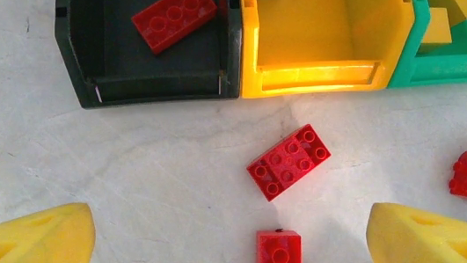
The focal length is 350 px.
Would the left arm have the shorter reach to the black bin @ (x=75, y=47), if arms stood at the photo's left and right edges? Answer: yes
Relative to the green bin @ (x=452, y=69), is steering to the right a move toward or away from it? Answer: toward
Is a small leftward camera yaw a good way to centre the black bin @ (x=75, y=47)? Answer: yes
